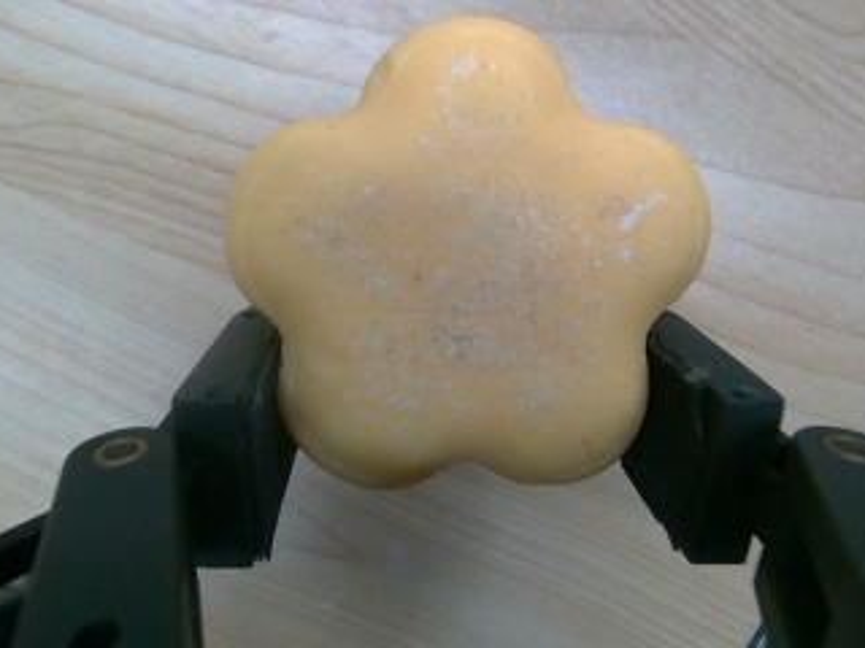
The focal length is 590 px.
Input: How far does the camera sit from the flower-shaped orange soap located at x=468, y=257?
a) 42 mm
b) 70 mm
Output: b
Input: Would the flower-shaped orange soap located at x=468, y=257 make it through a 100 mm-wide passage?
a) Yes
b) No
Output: a
